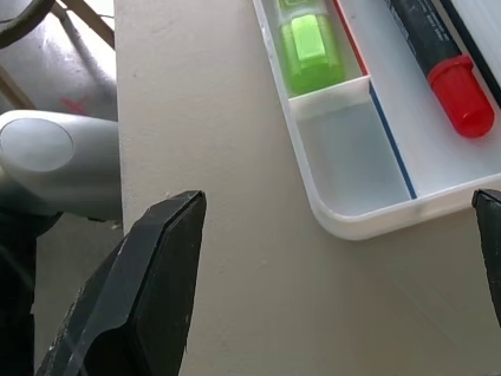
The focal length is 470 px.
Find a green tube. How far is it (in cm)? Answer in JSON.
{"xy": [308, 53], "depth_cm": 20.5}
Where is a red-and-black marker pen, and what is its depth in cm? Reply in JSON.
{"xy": [446, 67], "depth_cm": 18.9}
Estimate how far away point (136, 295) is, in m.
0.081
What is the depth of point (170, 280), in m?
0.095
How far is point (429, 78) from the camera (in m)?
0.193
